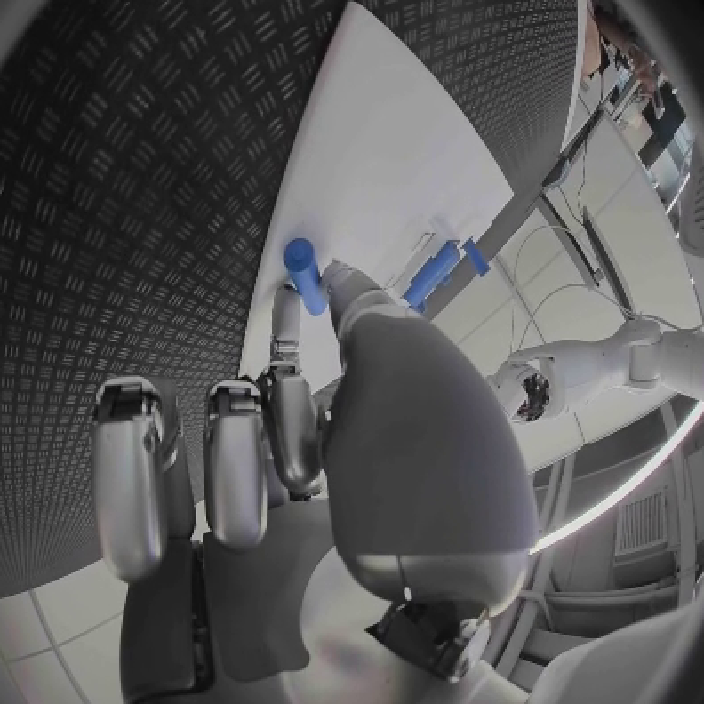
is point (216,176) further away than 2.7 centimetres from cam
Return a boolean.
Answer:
True
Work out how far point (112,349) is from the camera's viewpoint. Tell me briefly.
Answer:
It's about 6.7 centimetres away.
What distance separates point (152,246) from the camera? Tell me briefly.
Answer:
It's roughly 5.6 centimetres from the lens.
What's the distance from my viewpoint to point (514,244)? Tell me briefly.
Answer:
145.1 centimetres from the camera.
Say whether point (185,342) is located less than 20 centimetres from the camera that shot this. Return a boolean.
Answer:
True
